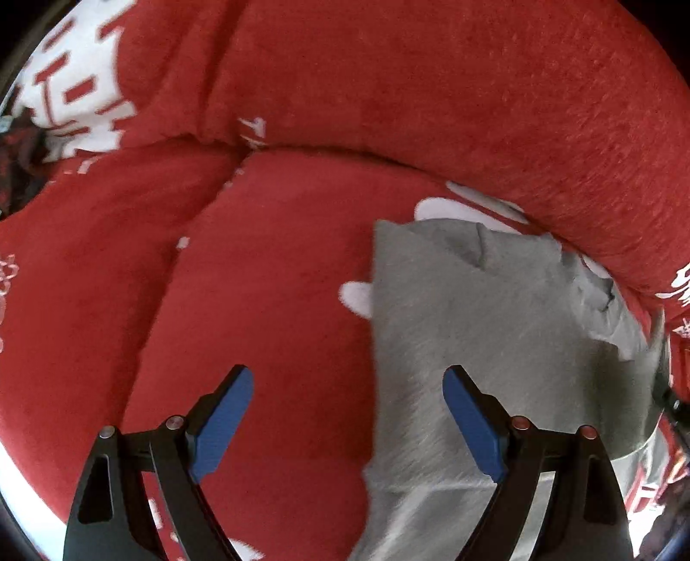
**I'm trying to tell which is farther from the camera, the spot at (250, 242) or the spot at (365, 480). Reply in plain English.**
I think the spot at (250, 242).

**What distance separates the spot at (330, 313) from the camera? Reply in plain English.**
Looks like 16.4 cm.

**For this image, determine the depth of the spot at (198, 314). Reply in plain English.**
Maybe 16.2 cm.

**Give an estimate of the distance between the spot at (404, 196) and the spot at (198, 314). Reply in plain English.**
Estimated: 18.0 cm.

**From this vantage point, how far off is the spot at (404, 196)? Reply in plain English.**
Somewhere near 20.3 cm.

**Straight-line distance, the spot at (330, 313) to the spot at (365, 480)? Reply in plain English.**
Approximately 10.4 cm.

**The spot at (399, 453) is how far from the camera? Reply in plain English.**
11.2 cm, roughly.

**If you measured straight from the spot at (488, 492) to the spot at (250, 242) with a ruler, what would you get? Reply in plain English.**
23.2 cm

